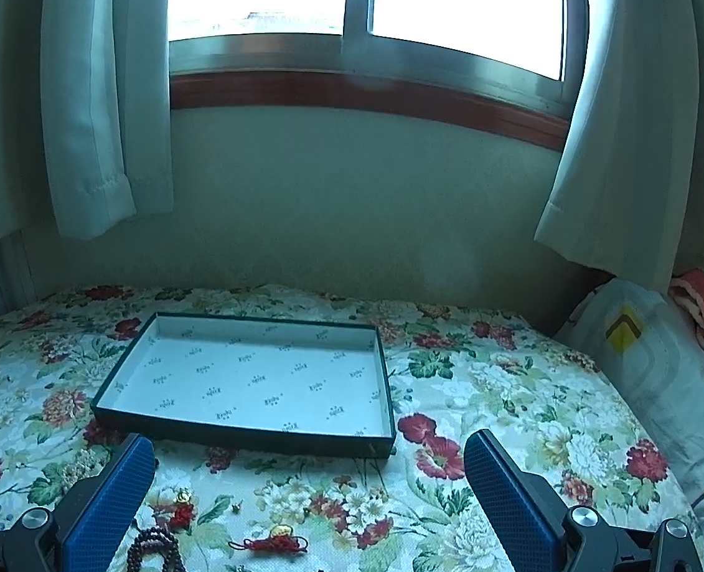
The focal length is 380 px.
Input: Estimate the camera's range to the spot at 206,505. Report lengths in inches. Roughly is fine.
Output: ~11 inches
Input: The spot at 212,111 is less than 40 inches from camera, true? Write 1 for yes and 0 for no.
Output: 1
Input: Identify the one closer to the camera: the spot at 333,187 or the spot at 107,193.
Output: the spot at 107,193
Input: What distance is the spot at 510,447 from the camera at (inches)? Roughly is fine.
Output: ~16 inches
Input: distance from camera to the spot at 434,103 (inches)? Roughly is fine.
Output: ~26 inches
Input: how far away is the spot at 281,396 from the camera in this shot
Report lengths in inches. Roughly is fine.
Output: ~17 inches
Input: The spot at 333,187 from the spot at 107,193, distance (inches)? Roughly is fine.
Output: ~16 inches
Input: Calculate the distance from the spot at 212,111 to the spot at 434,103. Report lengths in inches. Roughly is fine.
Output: ~16 inches
